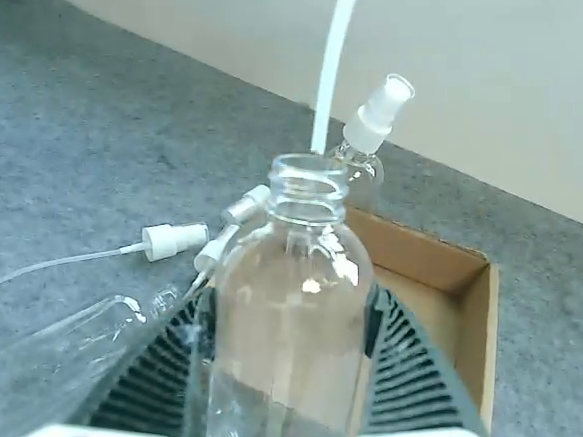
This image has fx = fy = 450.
Estimate the distance from the camera to pixel [283, 124].
A) 0.48 m B) 0.68 m

A) 0.48 m

Give an estimate of the distance between the grey carpet at [66, 124] and pixel [326, 347].
A) 0.39 m B) 0.20 m

A) 0.39 m

Which is further into the scene, pixel [205, 216] or the grey carpet at [66, 124]?
A) the grey carpet at [66, 124] B) pixel [205, 216]

A) the grey carpet at [66, 124]

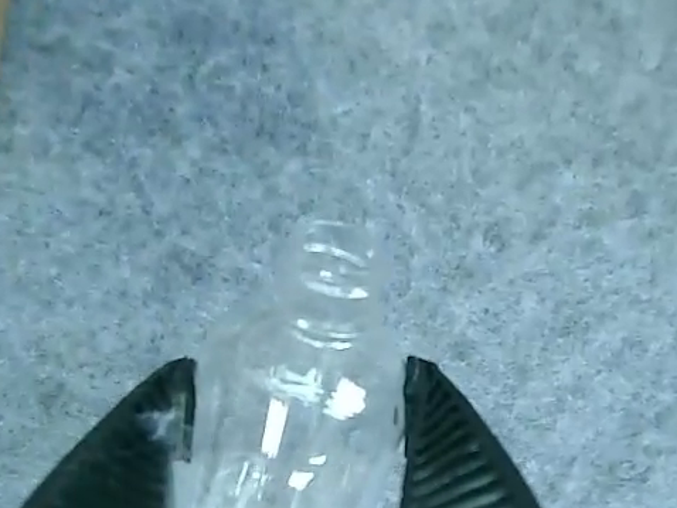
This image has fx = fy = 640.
Estimate the distance from the camera to pixel [567, 439].
A) 0.10 m B) 0.41 m C) 0.20 m

C) 0.20 m

Give an estimate of the distance between pixel [102, 382] and pixel [660, 474].
A) 0.08 m B) 0.18 m

B) 0.18 m

Which is further into the scene, pixel [676, 180] or pixel [157, 72]?
A) pixel [676, 180] B) pixel [157, 72]

A) pixel [676, 180]

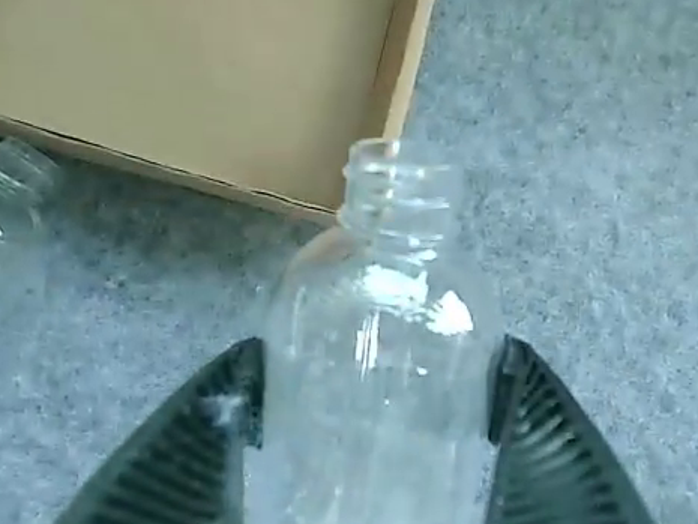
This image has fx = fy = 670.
Estimate the distance from the camera to pixel [541, 482].
A) 0.19 m B) 0.41 m C) 0.09 m D) 0.04 m

C) 0.09 m

Give an estimate of the distance between the cardboard box at [413, 54] and pixel [583, 12].
A) 0.52 m B) 0.18 m C) 0.30 m D) 0.10 m

D) 0.10 m

Which is further into the scene, the cardboard box at [413, 54] or pixel [676, 231]?
A) pixel [676, 231] B) the cardboard box at [413, 54]

A) pixel [676, 231]

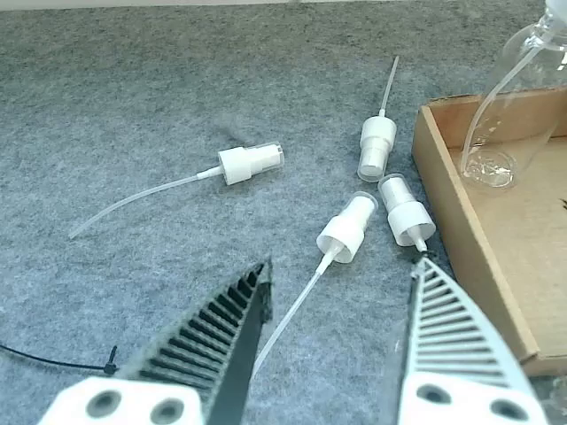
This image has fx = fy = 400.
Estimate the distance from the camera to pixel [162, 33].
A) 0.21 m B) 0.38 m

B) 0.38 m

Give an estimate of the distance between the cardboard box at [461, 222] and pixel [162, 33].
A) 0.32 m B) 0.70 m

A) 0.32 m

Which is further into the scene, the cardboard box at [461, 222] or pixel [160, 355]?
A) pixel [160, 355] B) the cardboard box at [461, 222]

B) the cardboard box at [461, 222]

